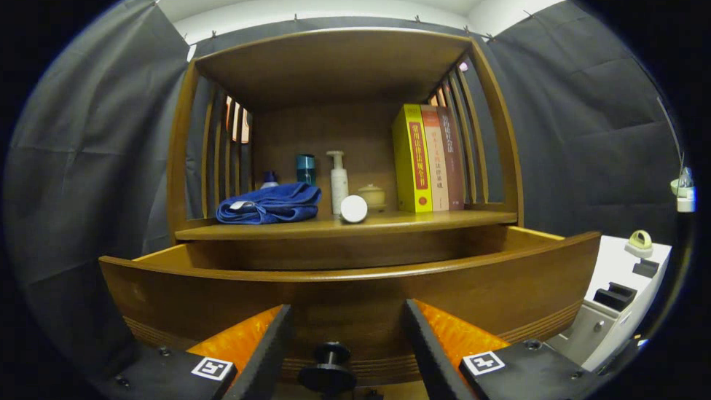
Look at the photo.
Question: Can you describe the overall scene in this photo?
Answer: A wooden cabinet with an open shelf and a pulled-out drawer stands in front of dark fabric hangings. The shelf holds a few everyday items, including books, cloth and containers. Parts of a gripper with orange pieces and black-and-white markers reach in from the bottom.

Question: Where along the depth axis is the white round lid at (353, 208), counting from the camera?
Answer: 14.9 inches

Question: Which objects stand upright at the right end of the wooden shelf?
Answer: Thick books, one of them with a yellow spine, stand at the right end of the shelf.

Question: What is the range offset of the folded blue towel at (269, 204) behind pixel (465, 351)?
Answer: 13.8 inches

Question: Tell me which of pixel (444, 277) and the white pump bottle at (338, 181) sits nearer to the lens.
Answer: pixel (444, 277)

